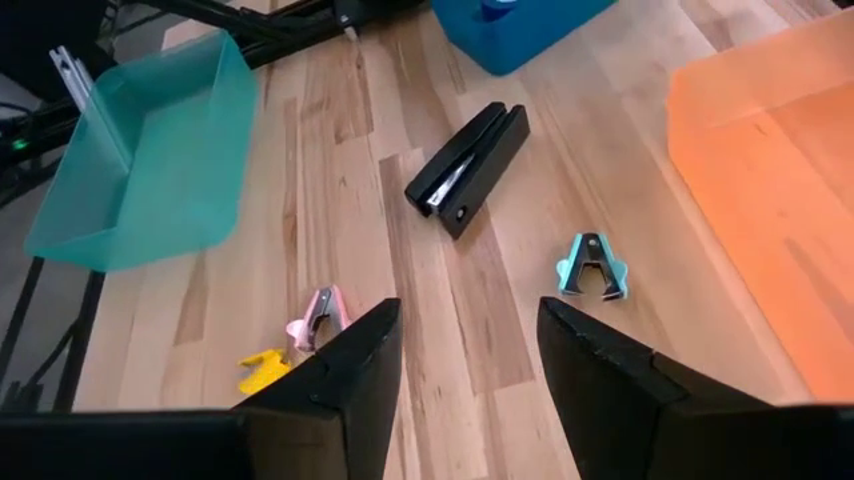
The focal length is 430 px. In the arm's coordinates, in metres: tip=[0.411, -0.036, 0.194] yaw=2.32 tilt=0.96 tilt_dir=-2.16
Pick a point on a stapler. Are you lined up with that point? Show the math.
Stapler: at (449, 188)
Going straight down, the gripper lands at: (550, 431)
Gap right in the image: about -0.053 m
Gap up in the image: about 0.180 m
Image right, in the arm's axes = (cos(yaw), sin(yaw)) = (cos(2.32), sin(2.32)) = (-0.681, 0.732)
Image up, in the arm's axes = (-sin(yaw), cos(yaw)) = (-0.732, -0.681)
Move = gap right * image right + gap up * image up = -0.053 * (-0.681, 0.732) + 0.180 * (-0.732, -0.681) = (-0.096, -0.161) m
New position = tip + move = (0.411, -0.036) + (-0.096, -0.161) = (0.315, -0.197) m
Length of the move = sqrt((-0.096)^2 + (-0.161)^2) = 0.187 m
Lined up (within 0.02 m)? 0.187 >= 0.02, so no
